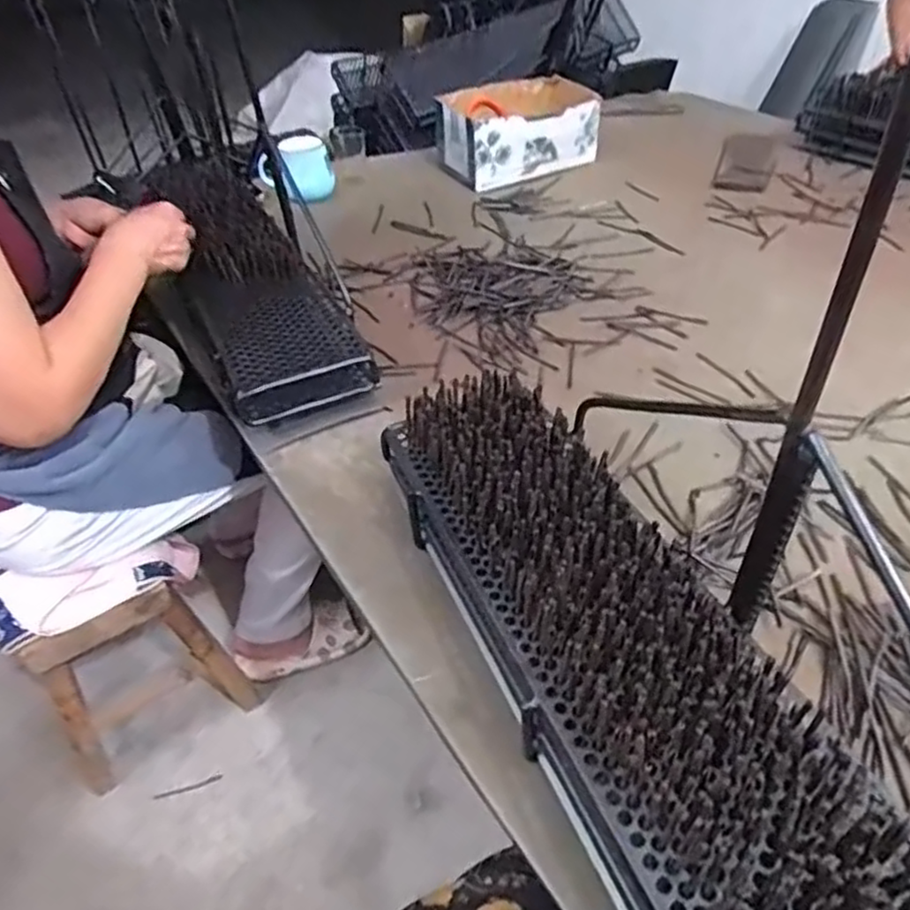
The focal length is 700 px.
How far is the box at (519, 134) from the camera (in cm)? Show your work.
Opposite edges: (437, 146), (601, 110)
Actual size: about 32.5 cm
Apparent size = sqrt((601 - 437)^2 + (146 - 110)^2) = 168 px
Distance = focal length * actual size / apparent size = 700 * 32.5 / 168 = 135.4 cm
